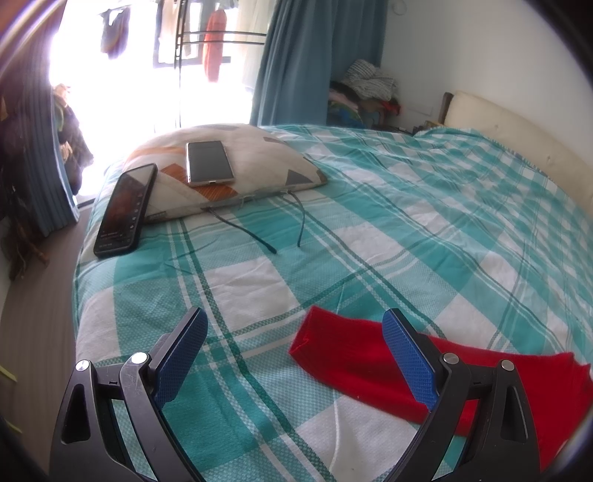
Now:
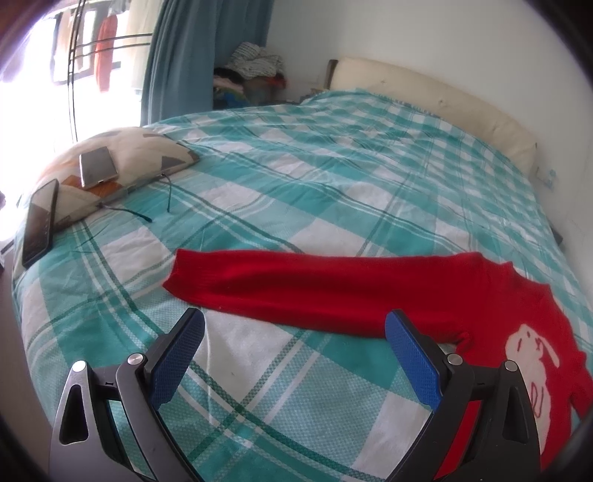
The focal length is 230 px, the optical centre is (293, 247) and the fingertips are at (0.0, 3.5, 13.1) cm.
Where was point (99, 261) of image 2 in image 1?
[201, 290]
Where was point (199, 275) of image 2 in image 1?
[336, 347]
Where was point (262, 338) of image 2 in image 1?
[395, 437]
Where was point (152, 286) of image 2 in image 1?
[270, 344]
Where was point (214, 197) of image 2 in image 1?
[352, 240]
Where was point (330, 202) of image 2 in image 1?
[468, 274]
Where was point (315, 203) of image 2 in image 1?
[456, 274]
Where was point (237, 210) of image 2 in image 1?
[380, 265]
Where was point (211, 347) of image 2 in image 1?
[339, 442]
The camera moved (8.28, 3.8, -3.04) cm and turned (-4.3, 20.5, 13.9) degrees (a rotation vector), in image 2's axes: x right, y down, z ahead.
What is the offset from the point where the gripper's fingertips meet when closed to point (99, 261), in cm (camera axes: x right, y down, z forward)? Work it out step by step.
Match in image 1: (201, 290)
Lens distortion: significant, but it mostly cancels in the depth
With the camera's turn undone = (201, 290) rotated by (4.3, -20.5, -13.9) degrees = (103, 317)
Disparity in y = 317 - 261 = 56 px
Pixels from centre = 317 - 247 = 70 px
Depth = (focal length × move down - pixels from centre × move ahead) / disparity = (230 × 3.8 - 70 × (-3.04)) / 56 = (874 - (-212.8)) / 56 = 1086.8 / 56 = 19.4 cm
Right of the camera ≈ -22.4 cm
Down from the camera ≈ 1.6 cm
Offset = (right, down, depth) - fingertips = (-22.4, 1.6, 19.4) - (0.0, 3.5, 13.1) = (-22.4, -1.9, 6.3) cm
Between the fingers? no
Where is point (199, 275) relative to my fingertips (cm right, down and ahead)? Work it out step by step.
Match in image 1: (336, 347)
Lens distortion: too large to triangulate
Depth ≈ 21.5 cm
Right of the camera ≈ -9.4 cm
Down from the camera ≈ 2.8 cm
Offset = (right, down, depth) - fingertips = (-9.4, 2.8, 21.5) - (0.0, 3.5, 13.1) = (-9.4, -0.7, 8.4) cm
Between the fingers? no
